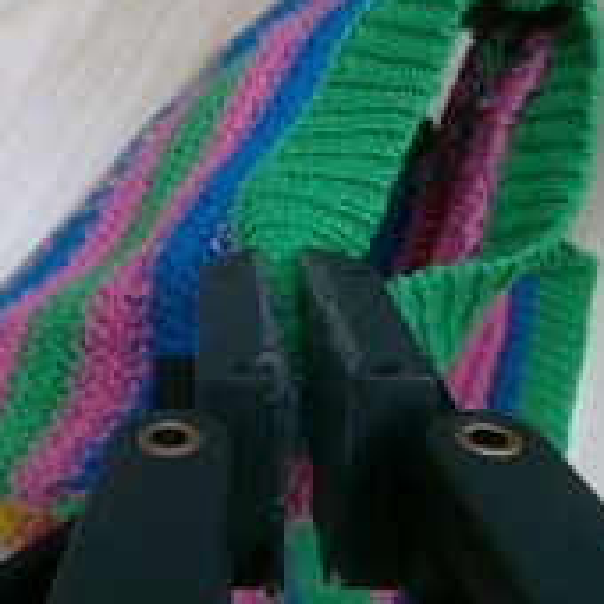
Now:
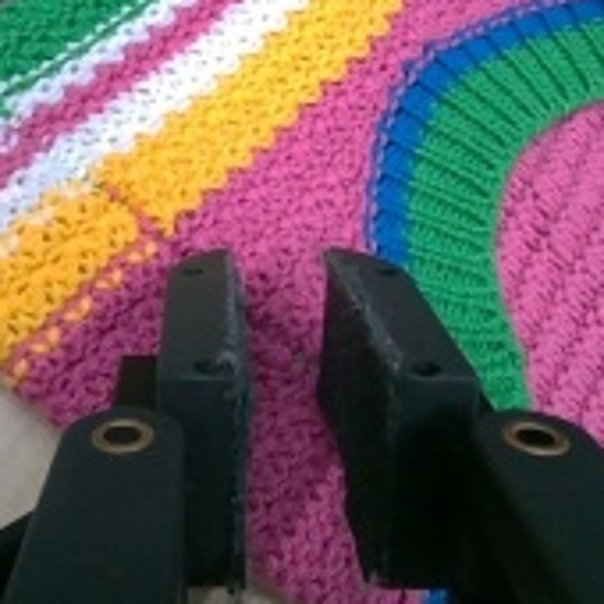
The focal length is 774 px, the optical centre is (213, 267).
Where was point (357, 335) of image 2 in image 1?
on the gripper
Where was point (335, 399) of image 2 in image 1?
on the gripper
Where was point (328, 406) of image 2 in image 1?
on the gripper
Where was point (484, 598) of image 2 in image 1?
on the gripper
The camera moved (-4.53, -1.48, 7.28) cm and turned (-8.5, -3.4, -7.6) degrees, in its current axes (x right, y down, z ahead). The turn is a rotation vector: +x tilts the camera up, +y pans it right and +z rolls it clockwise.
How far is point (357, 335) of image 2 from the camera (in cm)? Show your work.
In image 1: it moves with the camera, so can't triangulate
Depth ≈ 8.4 cm
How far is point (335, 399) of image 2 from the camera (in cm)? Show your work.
In image 1: it moves with the camera, so can't triangulate
Depth ≈ 9.0 cm
